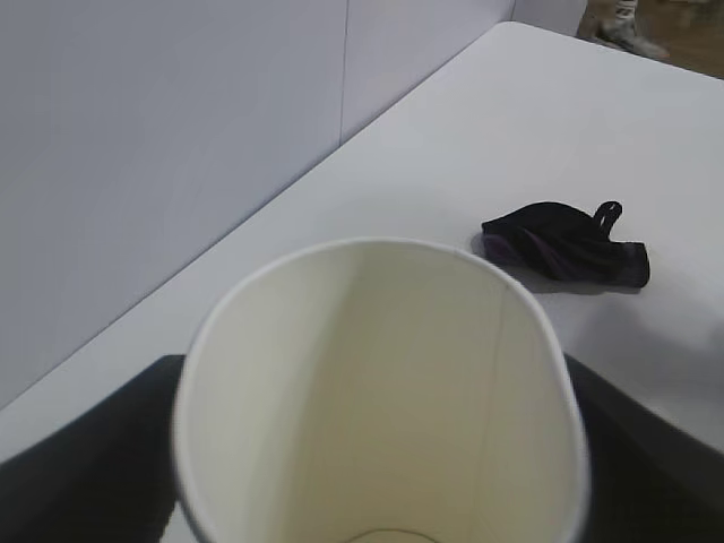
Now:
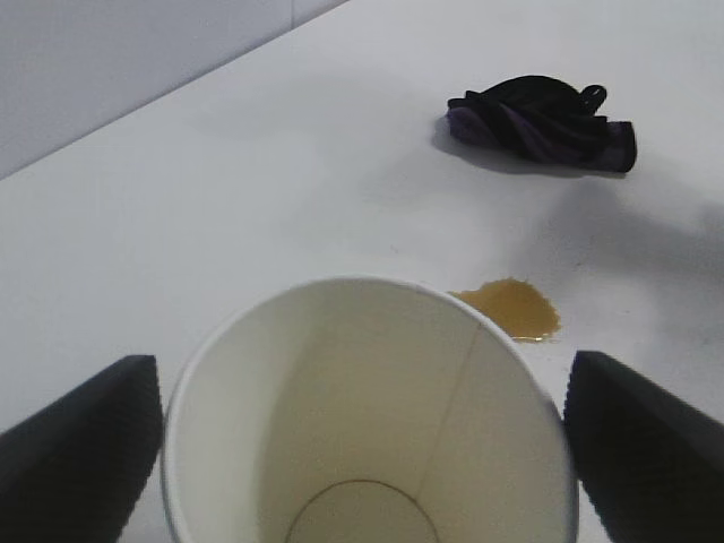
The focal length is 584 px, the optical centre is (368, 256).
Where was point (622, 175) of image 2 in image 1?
[637, 291]
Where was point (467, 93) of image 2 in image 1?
[498, 220]
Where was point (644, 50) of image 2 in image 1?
[654, 152]
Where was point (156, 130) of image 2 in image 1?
[233, 261]
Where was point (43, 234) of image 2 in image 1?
hidden
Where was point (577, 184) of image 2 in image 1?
[598, 300]
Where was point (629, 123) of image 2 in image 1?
[642, 244]
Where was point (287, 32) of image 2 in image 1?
[335, 150]
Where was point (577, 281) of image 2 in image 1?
hidden
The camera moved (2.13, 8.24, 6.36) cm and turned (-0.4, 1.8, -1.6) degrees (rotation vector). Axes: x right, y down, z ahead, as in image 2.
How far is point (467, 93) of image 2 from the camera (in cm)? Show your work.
In image 1: (498, 220)
Lens distortion: small
With the camera's turn undone = (498, 220) rotated by (0.4, -1.8, 1.6) degrees = (480, 220)
Shift in y = 220 - 93 = 127 px
Pixels from centre = 220 - 256 = -36 px
Depth = (focal length × move down - pixels from centre × move ahead) / shift = (584 × 8.24 - (-36) × 6.36) / 127 = (4812.16 - (-228.96)) / 127 = 5041.12 / 127 = 39.7 cm
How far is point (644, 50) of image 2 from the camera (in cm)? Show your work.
In image 1: (654, 152)
Lens distortion: small
With the camera's turn undone = (654, 152) rotated by (0.4, -1.8, 1.6) degrees = (635, 157)
Shift in y = 157 - 50 = 107 px
Pixels from centre = 157 - 256 = -99 px
Depth = (focal length × move down - pixels from centre × move ahead) / shift = (584 × 8.24 - (-99) × 6.36) / 107 = (4812.16 - (-629.64)) / 107 = 5441.8 / 107 = 50.9 cm
